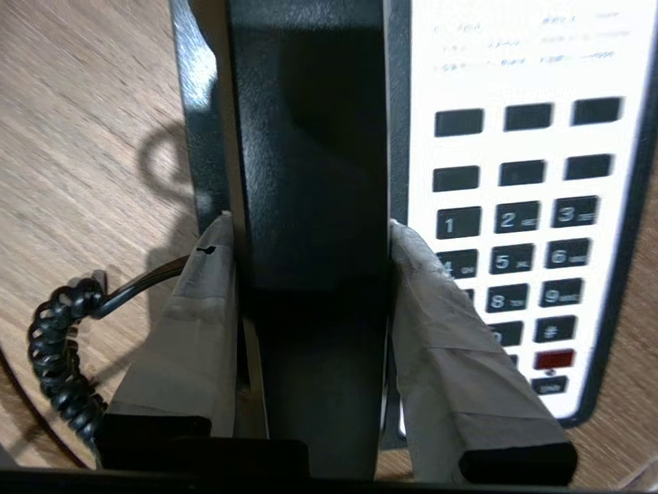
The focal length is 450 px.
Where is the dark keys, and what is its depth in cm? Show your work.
Location: (518, 219)
Opposite edges: (496, 219), (538, 215)
Apparent size = sqrt((538 - 496)^2 + (219 - 215)^2) = 42 px
Real size ≈ 1.5 cm
Distance = focal length * real size / apparent size = 450 * 1.5 / 42 = 16.1 cm
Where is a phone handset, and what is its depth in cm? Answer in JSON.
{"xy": [308, 157], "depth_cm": 11.0}
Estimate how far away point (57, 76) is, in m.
0.186
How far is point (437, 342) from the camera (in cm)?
9.6
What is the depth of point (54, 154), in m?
0.194
